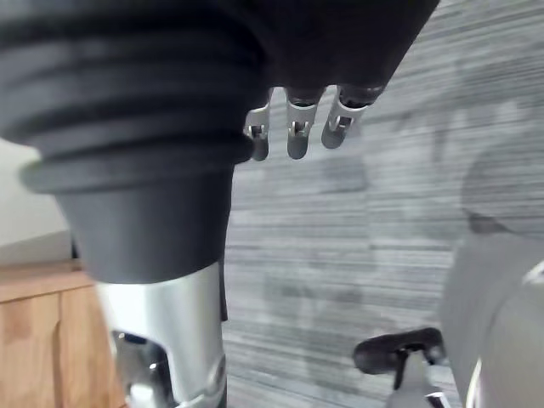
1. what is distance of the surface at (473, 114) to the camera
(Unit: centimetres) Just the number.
48.1
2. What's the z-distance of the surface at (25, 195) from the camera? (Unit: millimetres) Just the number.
823
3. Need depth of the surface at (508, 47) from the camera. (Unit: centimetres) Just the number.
45.8
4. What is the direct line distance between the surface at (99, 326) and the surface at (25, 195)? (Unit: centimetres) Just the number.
51.7
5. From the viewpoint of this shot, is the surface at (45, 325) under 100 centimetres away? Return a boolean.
True
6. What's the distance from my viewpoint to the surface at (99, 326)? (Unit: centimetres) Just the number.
66.3
